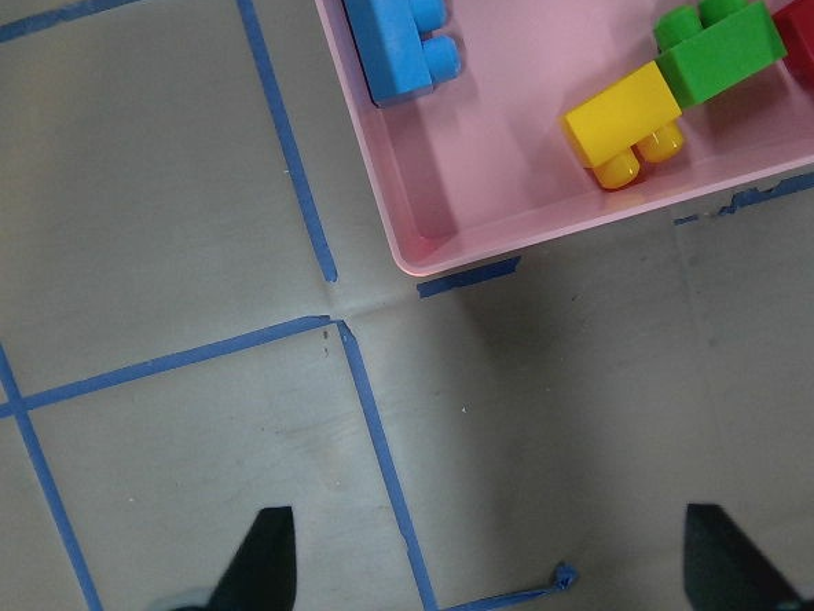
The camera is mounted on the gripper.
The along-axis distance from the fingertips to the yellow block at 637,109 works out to 25.2 cm.
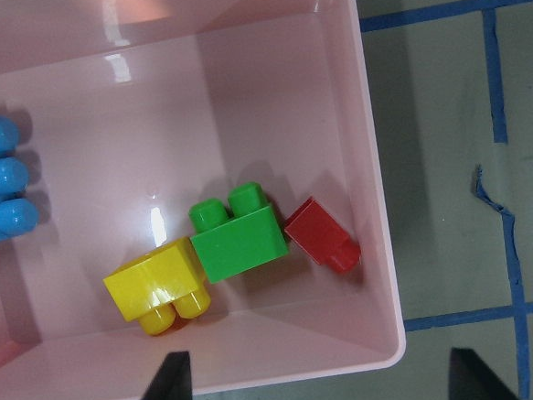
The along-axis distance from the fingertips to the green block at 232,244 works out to 15.2 cm.
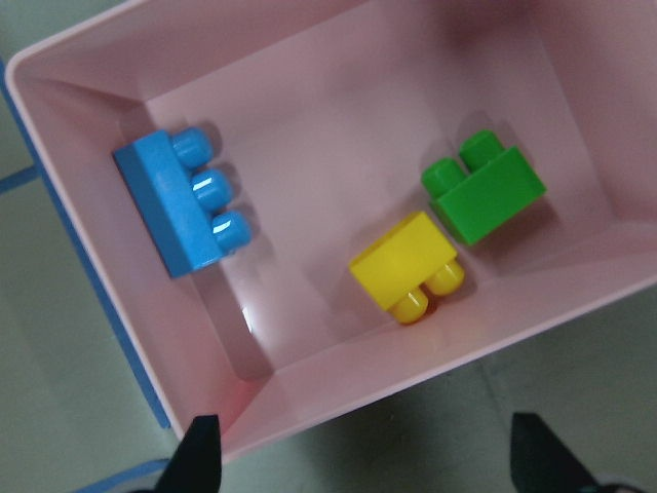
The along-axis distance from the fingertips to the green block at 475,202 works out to 16.2 cm.
